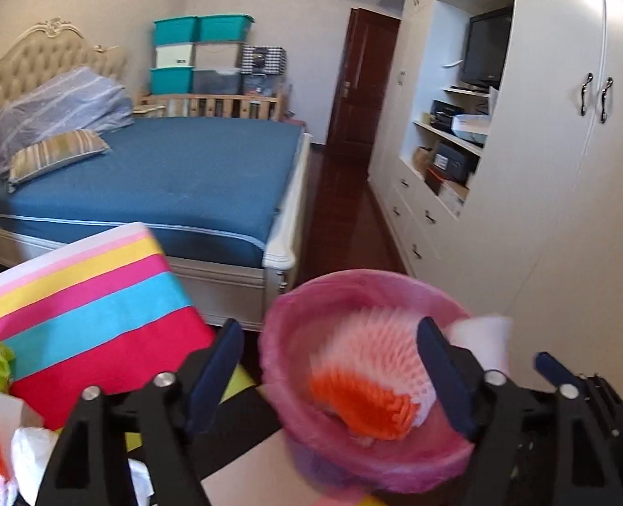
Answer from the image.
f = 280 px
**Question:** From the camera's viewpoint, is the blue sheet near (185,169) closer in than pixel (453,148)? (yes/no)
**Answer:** Yes

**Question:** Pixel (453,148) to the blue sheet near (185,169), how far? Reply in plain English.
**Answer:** It comes to 1.2 m.

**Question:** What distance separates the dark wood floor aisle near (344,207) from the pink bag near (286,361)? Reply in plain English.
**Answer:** Estimated: 2.2 m.

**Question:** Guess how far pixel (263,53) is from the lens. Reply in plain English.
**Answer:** Around 2.4 m.

